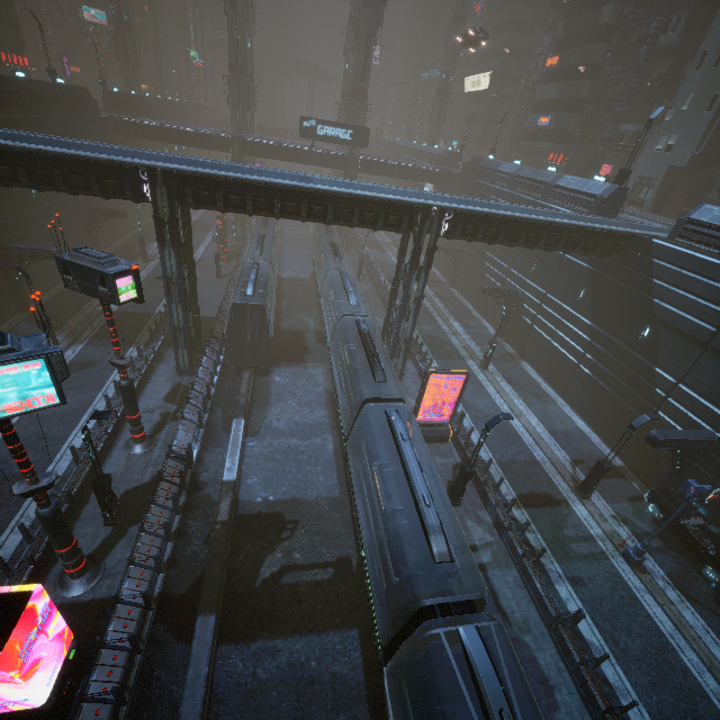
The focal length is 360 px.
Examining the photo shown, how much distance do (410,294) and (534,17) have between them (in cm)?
6254

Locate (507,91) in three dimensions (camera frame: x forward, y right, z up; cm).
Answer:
(5944, 2443, 4430)

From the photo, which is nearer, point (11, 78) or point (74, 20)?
point (11, 78)

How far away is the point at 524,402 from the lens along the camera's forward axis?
85.6 feet

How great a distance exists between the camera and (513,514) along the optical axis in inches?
698

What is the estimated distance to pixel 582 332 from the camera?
25.7m

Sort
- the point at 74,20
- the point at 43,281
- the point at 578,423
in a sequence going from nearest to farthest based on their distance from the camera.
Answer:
the point at 578,423, the point at 43,281, the point at 74,20

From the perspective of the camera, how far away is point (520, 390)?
27266mm

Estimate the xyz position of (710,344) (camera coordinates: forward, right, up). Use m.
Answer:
(17.83, 17.35, 0.75)

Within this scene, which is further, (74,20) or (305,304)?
(74,20)

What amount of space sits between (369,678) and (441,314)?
30420 mm

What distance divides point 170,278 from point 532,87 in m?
55.0

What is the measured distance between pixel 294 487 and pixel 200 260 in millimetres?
31090

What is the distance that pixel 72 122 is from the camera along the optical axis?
103ft

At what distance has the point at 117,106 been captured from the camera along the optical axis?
41.8 meters

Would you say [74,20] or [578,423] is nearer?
[578,423]

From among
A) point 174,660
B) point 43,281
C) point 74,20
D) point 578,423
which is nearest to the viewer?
point 174,660

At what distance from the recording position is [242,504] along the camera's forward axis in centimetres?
1719

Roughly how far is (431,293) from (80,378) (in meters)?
33.6

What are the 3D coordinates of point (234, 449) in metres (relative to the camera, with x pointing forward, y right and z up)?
(18.97, -6.61, -4.71)

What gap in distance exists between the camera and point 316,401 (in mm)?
24391

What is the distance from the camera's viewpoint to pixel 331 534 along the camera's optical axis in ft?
54.4

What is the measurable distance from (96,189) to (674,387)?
3053 centimetres
